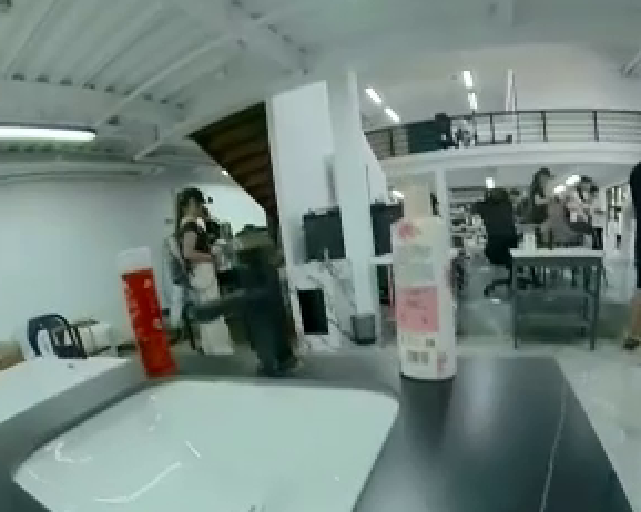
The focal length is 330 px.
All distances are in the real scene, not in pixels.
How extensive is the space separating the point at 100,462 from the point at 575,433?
0.51 metres

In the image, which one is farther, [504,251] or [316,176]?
[316,176]

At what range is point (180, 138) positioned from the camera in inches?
187.74

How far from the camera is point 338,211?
365.3cm

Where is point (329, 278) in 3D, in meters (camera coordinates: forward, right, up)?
(3.015, 0.075, -0.190)

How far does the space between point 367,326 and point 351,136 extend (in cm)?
186.9

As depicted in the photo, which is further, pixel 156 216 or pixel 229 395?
pixel 156 216

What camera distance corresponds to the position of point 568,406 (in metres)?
0.27

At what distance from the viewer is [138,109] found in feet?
12.76

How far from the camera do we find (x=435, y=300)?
377 mm

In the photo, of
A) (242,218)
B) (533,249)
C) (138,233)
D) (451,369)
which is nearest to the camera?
(451,369)

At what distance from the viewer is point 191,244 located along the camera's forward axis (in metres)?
3.24

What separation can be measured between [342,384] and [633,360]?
2.58 metres

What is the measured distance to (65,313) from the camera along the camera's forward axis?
4279 millimetres

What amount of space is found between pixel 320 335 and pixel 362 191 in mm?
1454

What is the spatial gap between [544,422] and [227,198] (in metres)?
6.57

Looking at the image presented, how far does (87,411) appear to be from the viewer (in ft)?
1.53

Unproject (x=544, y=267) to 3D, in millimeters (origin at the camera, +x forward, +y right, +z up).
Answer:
(2274, 1688, 7)

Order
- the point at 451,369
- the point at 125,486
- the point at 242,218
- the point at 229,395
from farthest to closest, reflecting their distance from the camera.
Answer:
the point at 242,218 > the point at 229,395 > the point at 451,369 > the point at 125,486

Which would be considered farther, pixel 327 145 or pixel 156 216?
pixel 156 216

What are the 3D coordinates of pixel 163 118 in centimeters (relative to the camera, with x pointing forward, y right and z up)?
(420.2, -193.0, 175.8)

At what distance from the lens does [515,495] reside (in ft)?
0.56

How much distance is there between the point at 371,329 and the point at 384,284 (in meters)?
0.61
